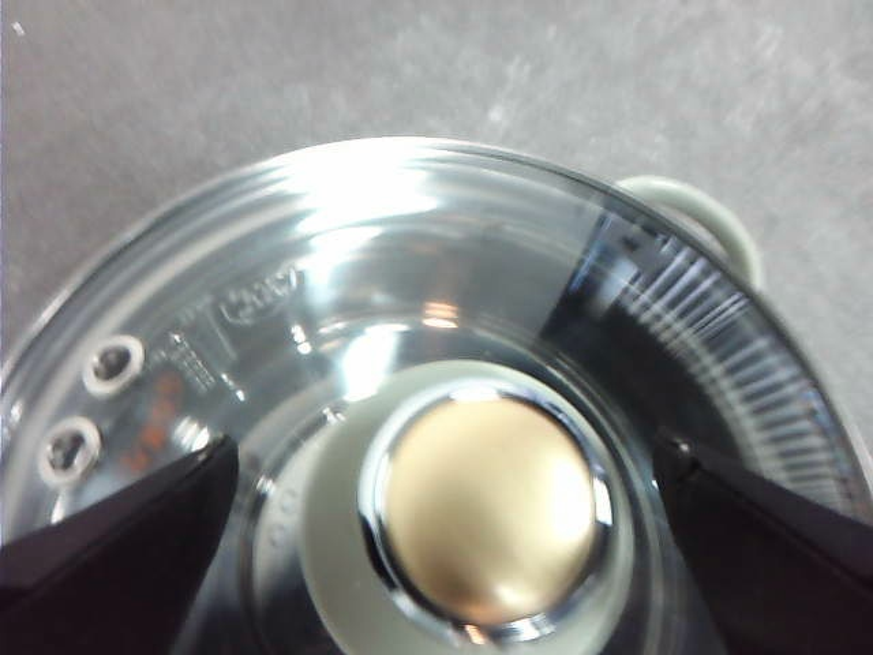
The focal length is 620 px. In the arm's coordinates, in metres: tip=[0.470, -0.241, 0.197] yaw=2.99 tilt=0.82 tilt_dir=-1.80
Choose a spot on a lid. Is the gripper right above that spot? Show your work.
Lid: pixel (347, 300)
Spot straight below the gripper: (446, 453)
Offset right in the picture: about -0.030 m
Offset up in the picture: about 0.069 m
Picture right, in the arm's axes = (cos(yaw), sin(yaw)) = (cos(2.99), sin(2.99)) = (-0.989, 0.151)
Picture up, in the arm's axes = (-sin(yaw), cos(yaw)) = (-0.151, -0.989)
Move = offset right * picture right + offset up * picture up = -0.030 * (-0.989, 0.151) + 0.069 * (-0.151, -0.989) = (0.019, -0.073) m
New position = tip + move = (0.470, -0.241) + (0.019, -0.073) = (0.489, -0.314) m
Distance to move = sqrt(0.019^2 + (-0.073)^2) = 0.075 m
Lined up (within 0.02 m)? 0.075 >= 0.02, so no
